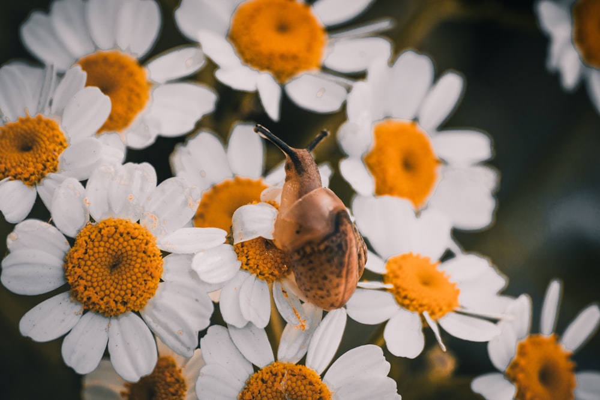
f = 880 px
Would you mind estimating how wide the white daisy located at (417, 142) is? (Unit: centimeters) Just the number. 1.7
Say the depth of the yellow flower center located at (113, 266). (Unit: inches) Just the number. 3.1
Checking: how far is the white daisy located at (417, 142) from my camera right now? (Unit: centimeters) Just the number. 10.1
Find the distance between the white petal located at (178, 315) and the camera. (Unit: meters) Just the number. 0.077
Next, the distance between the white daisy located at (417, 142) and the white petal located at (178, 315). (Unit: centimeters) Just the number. 3.8
